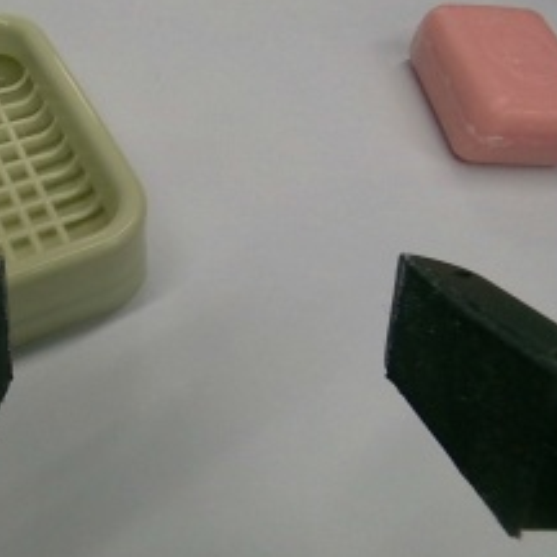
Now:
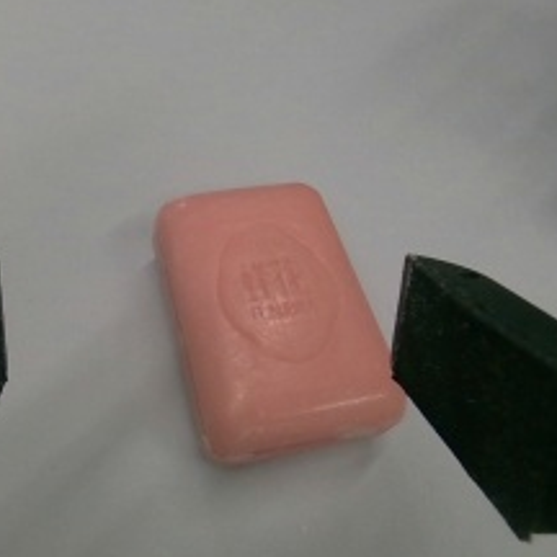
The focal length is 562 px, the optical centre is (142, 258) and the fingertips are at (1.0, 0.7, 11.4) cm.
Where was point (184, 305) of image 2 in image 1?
[454, 60]
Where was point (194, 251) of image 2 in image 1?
[460, 32]
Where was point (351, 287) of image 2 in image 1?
out of view
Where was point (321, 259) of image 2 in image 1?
[548, 46]
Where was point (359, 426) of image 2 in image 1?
out of view
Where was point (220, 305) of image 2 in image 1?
[483, 58]
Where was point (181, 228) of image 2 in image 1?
[448, 20]
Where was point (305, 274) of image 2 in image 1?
[539, 52]
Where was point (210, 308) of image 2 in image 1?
[476, 58]
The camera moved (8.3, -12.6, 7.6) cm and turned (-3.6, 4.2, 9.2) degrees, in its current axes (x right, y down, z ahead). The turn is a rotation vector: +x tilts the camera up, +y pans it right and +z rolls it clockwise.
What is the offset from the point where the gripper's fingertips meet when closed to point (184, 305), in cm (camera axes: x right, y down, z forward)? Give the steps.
In image 1: (454, 60)
Lens distortion: small
Without the rotation = (454, 60) rotated by (3.6, -4.2, -9.2) degrees = (372, -17)
Parallax in y = -17 - 305 = -322 px
Pixels from centre = -17 - 258 = -275 px
Depth = (focal length × move down - pixels from centre × move ahead) / parallax = (562 × (-12.6) - (-275) × 7.6) / (-322) = (-7081.2 - (-2090)) / (-322) = -4991.2 / (-322) = 15.5 cm
Right of the camera = (x - centre x) × depth / focal length = (184 - 142) × 15.5 / 562 = 1.2 cm
Down from the camera = (y - centre y) × depth / focal length = (305 - 258) × 15.5 / 562 = 1.3 cm
From the fingertips = (right, down, depth) - fingertips = (1.2, 1.3, 15.5) - (1.0, 0.7, 11.4) = (0.2, 0.6, 4.1) cm
Is that point where the fingertips would close? no
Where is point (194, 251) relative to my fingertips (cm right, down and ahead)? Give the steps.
In image 1: (460, 32)
Lens distortion: small
Without the rotation = (460, 32) rotated by (3.6, -4.2, -9.2) degrees = (374, -46)
Parallax in y = -46 - 251 = -297 px
Pixels from centre = -46 - 258 = -304 px
Depth = (focal length × move down - pixels from centre × move ahead) / parallax = (562 × (-12.6) - (-304) × 7.6) / (-297) = (-7081.2 - (-2310.4)) / (-297) = -4770.8 / (-297) = 16.1 cm
Right of the camera = (x - centre x) × depth / focal length = (194 - 142) × 16.1 / 562 = 1.5 cm
Down from the camera = (y - centre y) × depth / focal length = (251 - 258) × 16.1 / 562 = -0.2 cm
From the fingertips = (right, down, depth) - fingertips = (1.5, -0.2, 16.1) - (1.0, 0.7, 11.4) = (0.5, -0.9, 4.7) cm
Is that point where the fingertips would close? no
